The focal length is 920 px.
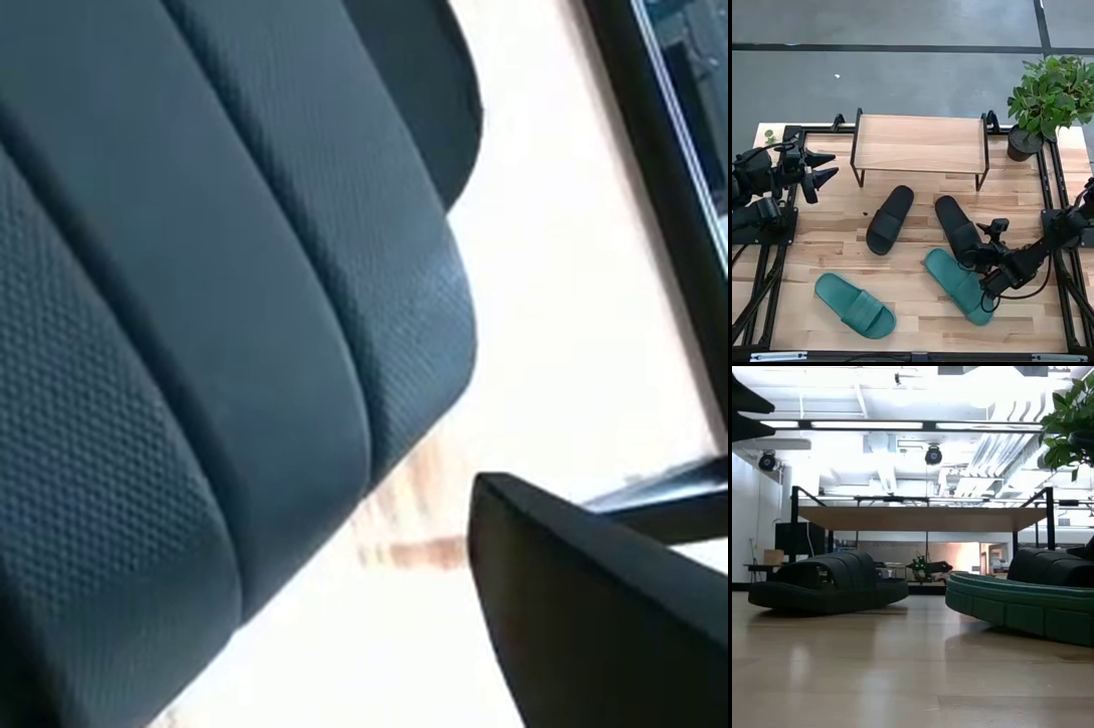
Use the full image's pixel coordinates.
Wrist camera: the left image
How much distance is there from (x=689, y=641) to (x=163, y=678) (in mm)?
44

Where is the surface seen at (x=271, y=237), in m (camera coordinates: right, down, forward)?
(-0.009, -0.012, 0.091)

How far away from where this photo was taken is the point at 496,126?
0.33 metres

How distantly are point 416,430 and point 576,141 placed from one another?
318 millimetres

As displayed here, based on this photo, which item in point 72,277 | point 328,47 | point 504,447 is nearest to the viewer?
point 72,277

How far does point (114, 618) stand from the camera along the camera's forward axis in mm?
77

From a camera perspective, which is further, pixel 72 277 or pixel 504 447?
pixel 504 447

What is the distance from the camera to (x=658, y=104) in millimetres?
479

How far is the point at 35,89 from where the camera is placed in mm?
75

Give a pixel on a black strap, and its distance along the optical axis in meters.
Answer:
[20, 211], 0.073 meters

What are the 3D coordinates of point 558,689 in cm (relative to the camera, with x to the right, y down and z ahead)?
(1.8, 3.0, 9.2)

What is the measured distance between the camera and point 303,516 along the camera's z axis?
0.10 metres

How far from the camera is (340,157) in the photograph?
0.10 metres

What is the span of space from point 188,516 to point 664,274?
0.41m

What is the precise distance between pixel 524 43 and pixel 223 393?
334 mm

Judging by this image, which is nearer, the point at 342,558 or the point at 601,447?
the point at 342,558

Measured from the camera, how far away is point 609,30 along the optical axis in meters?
0.48

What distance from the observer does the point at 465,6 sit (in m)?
0.34
